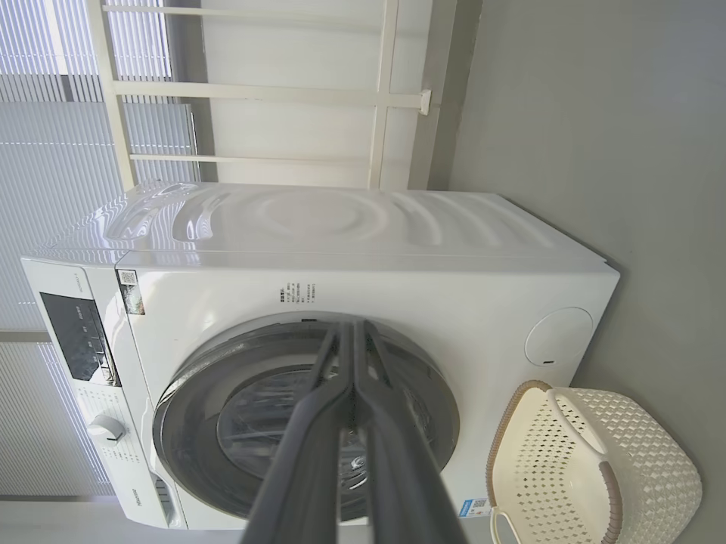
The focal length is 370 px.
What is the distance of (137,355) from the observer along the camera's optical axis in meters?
0.485

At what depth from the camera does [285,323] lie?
45.8cm

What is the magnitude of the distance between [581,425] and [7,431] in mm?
2172

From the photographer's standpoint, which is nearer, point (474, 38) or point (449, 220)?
point (449, 220)

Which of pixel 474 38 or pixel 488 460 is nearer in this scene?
pixel 488 460

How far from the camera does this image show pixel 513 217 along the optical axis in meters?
0.642

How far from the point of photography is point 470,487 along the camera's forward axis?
0.707 meters

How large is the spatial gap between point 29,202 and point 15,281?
0.317m

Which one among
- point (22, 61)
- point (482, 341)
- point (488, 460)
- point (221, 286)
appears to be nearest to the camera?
point (221, 286)

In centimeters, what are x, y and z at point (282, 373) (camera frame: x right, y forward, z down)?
(-11.0, 50.2, 13.8)

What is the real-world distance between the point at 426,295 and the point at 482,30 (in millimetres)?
884

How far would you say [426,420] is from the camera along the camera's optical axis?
0.531 metres

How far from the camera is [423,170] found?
1.111 meters

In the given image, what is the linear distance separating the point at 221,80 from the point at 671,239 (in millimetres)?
1059

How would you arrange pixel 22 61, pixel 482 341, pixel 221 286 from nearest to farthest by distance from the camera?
pixel 221 286 → pixel 482 341 → pixel 22 61

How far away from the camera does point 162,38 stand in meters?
0.936

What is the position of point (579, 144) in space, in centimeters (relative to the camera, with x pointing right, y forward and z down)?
(36.0, 63.3, -21.2)

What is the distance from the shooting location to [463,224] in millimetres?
600

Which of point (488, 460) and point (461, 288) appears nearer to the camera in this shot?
point (461, 288)

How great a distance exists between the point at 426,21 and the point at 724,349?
1.027 meters

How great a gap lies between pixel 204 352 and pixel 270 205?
10.79 inches

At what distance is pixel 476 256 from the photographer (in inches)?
20.01

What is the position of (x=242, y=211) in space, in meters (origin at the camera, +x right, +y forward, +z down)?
(-0.194, 0.590, -0.097)
